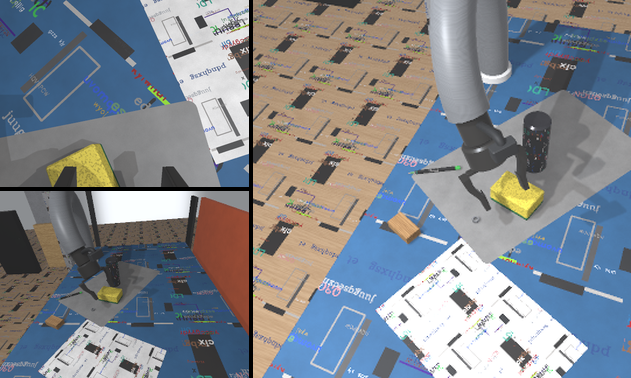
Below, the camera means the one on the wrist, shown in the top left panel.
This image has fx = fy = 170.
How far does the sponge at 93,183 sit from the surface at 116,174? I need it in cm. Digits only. 4
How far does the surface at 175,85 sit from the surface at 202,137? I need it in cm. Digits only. 7
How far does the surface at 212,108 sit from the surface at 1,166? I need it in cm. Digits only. 28
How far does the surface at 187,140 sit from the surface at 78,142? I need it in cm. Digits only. 13
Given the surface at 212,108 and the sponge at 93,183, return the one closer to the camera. sponge at 93,183
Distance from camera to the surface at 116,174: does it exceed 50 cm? no
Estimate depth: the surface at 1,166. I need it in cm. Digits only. 22
